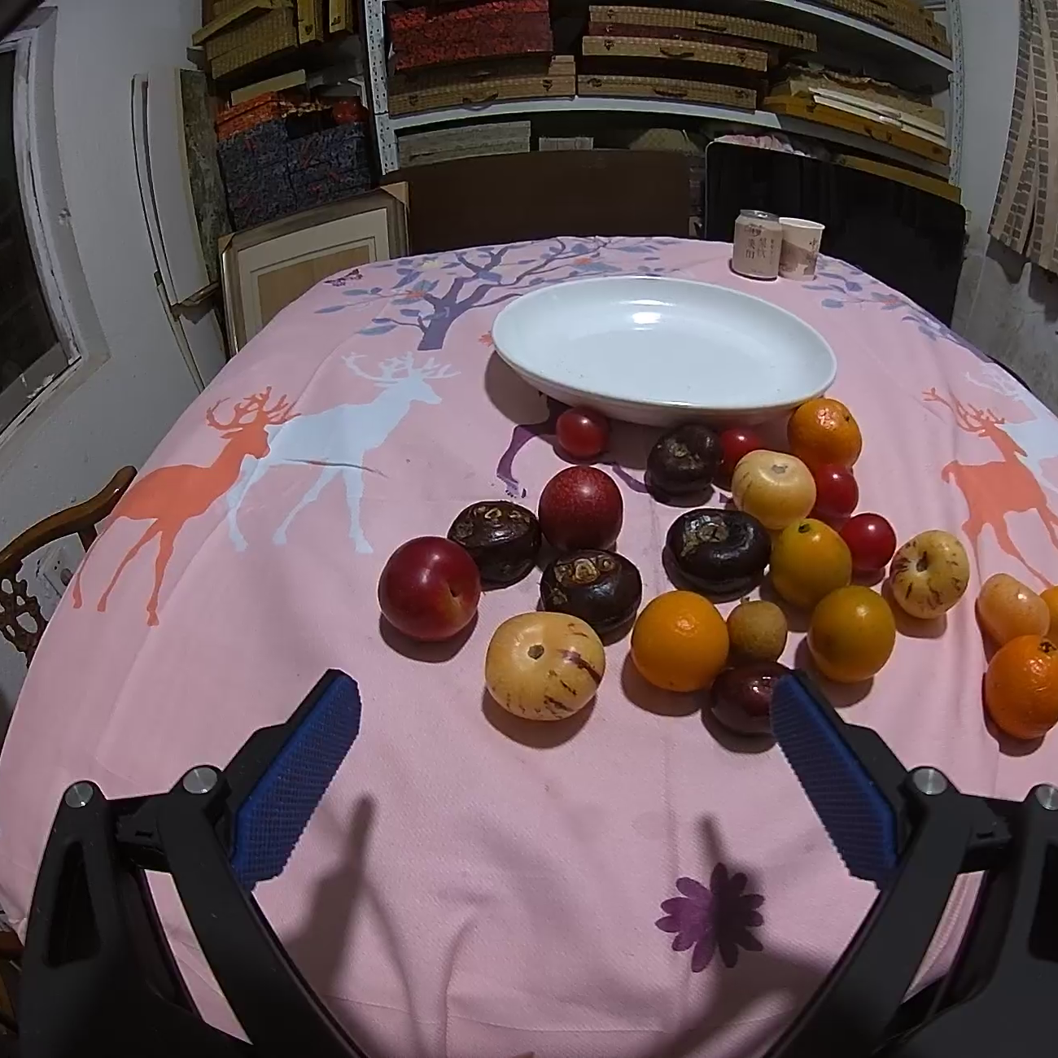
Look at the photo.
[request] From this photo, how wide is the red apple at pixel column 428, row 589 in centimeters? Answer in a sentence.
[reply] I'd put it at 3.9 centimeters.
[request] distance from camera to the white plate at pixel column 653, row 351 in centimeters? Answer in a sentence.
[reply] The depth is 37.0 centimeters.
